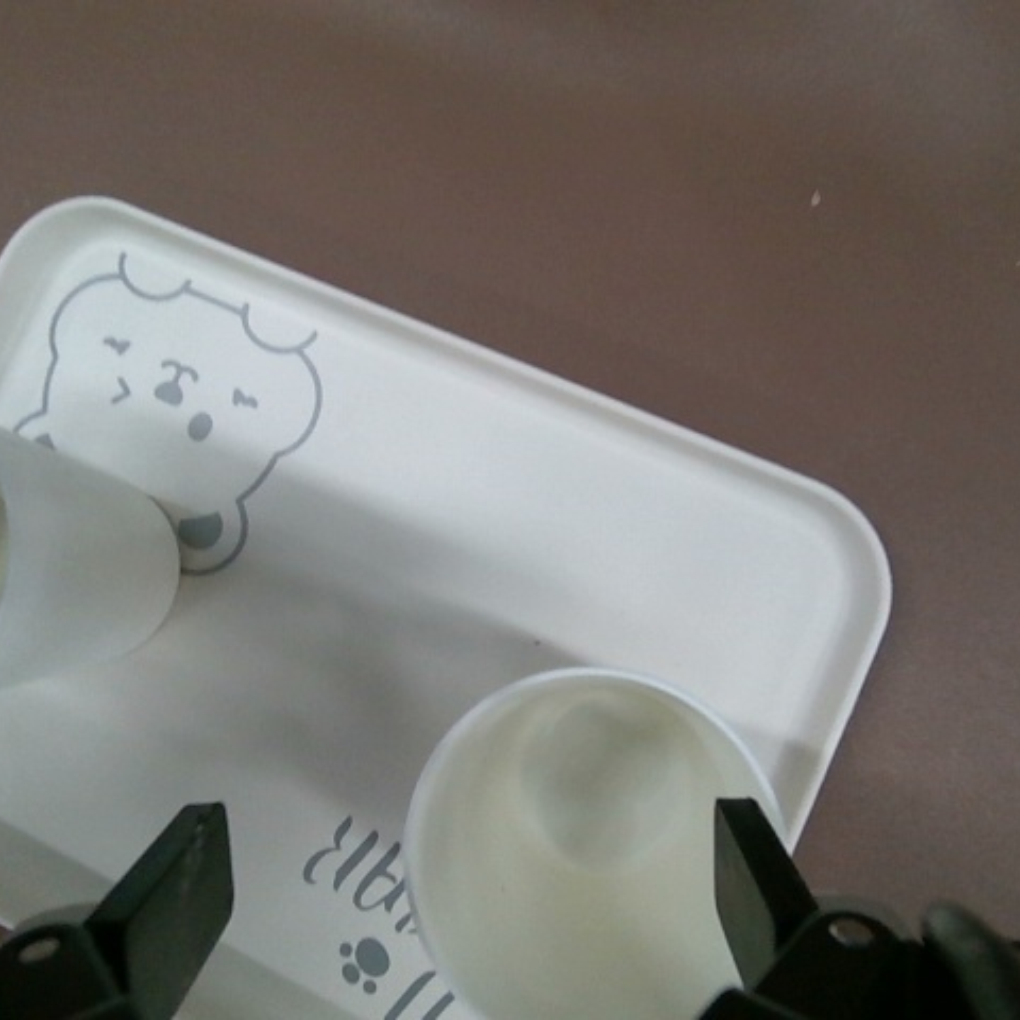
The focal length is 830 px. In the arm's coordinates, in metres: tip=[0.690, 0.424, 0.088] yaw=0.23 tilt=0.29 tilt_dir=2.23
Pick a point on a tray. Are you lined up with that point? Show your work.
Tray: pixel (423, 521)
Where the gripper would land: (522, 753)
Error right in the picture ≈ -0.031 m
Error up in the picture ≈ 0.071 m
Picture right, in the arm's axes = (cos(yaw), sin(yaw)) = (cos(0.23), sin(0.23)) = (0.974, 0.228)
Picture up, in the arm's axes = (-sin(yaw), cos(yaw)) = (-0.228, 0.974)
Move = error right × picture right + error up × picture up = -0.031 × (0.974, 0.228) + 0.071 × (-0.228, 0.974) = (-0.046, 0.062) m
Target = tip + move = (0.690, 0.424) + (-0.046, 0.062) = (0.644, 0.486) m
Length of the move = √((-0.046)² + 0.062²) = 0.077 m
Lined up (within 0.02 m)? 0.077 ≥ 0.02, so no
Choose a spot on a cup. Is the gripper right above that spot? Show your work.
Cup: pixel (559, 817)
Where the gripper would land: (522, 753)
Error right in the picture ≈ 0.011 m
Error up in the picture ≈ -0.018 m
Picture right, in the arm's axes = (cos(yaw), sin(yaw)) = (cos(0.23), sin(0.23)) = (0.974, 0.228)
Picture up, in the arm's axes = (-sin(yaw), cos(yaw)) = (-0.228, 0.974)
Move = error right × picture right + error up × picture up = 0.011 × (0.974, 0.228) + (-0.018) × (-0.228, 0.974) = (0.015, -0.015) m
Target = tip + move = (0.690, 0.424) + (0.015, -0.015) = (0.705, 0.409) m
Length of the move = √(0.015² + (-0.015)²) = 0.021 m
Lined up (within 0.02 m)? 0.021 ≥ 0.02, so no
